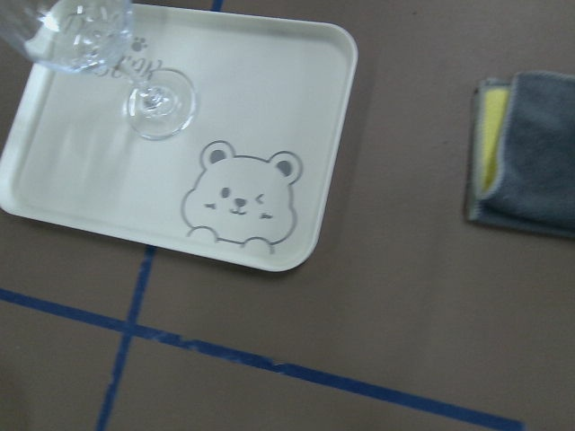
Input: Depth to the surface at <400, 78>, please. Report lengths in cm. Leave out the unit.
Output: 37
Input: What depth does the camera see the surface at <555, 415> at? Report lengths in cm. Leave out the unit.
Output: 30
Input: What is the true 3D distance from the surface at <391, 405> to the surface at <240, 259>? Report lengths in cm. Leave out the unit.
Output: 17
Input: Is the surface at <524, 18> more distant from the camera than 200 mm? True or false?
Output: true
